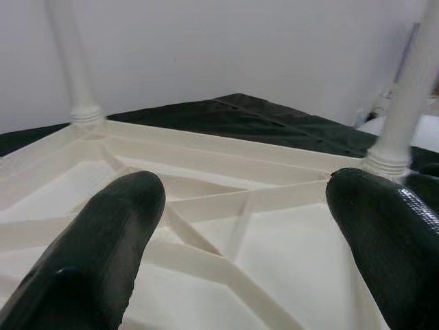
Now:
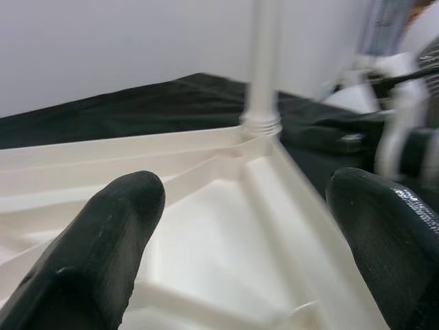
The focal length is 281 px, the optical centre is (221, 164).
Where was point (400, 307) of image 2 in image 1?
on the gripper
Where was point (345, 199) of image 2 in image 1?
on the gripper
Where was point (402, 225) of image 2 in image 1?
on the gripper
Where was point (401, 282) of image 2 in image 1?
on the gripper
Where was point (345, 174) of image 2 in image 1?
on the gripper
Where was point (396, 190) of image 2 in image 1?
on the gripper
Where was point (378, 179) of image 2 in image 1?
on the gripper
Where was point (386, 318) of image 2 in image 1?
on the gripper
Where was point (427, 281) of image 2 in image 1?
on the gripper
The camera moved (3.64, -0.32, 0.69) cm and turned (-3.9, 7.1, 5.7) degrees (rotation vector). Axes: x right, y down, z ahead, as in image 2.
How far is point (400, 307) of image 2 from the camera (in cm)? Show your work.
Same point in image 1: it moves with the camera, so can't triangulate
Estimated depth ≈ 6.7 cm
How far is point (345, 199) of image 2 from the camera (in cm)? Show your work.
Same point in image 1: it moves with the camera, so can't triangulate
Estimated depth ≈ 8.9 cm
